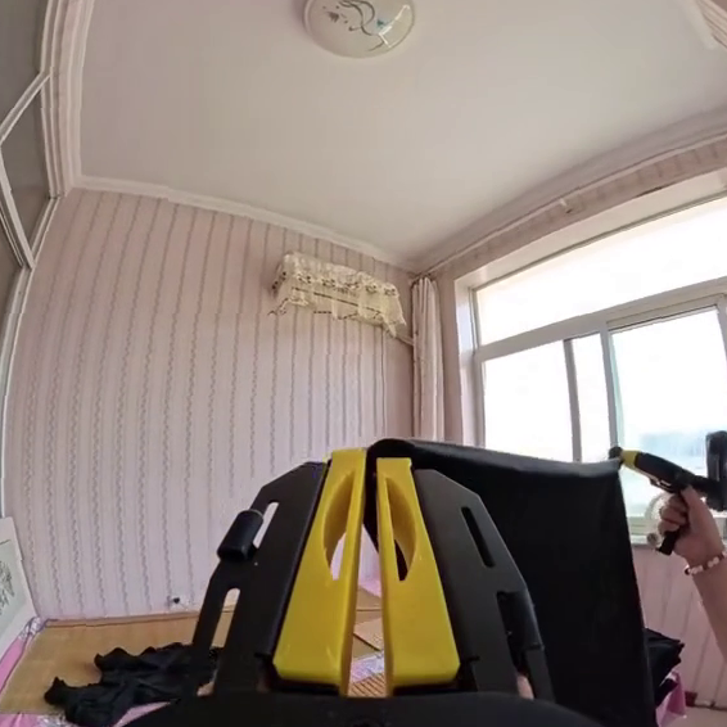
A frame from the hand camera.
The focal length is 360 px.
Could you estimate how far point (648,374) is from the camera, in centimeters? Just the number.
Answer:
177.9
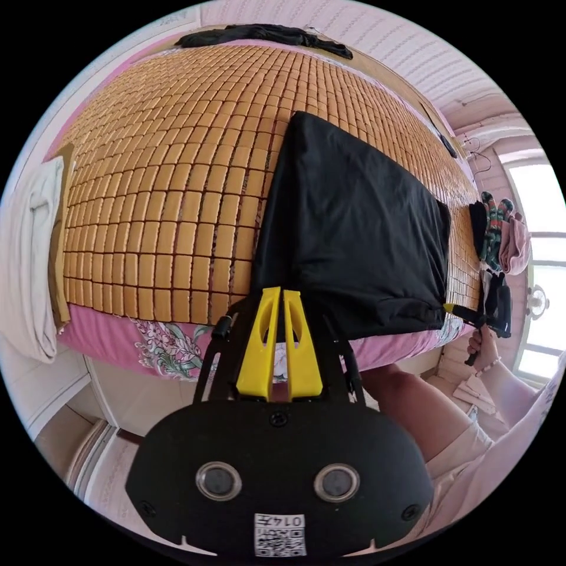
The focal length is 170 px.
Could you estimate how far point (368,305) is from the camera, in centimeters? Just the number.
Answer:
24.2
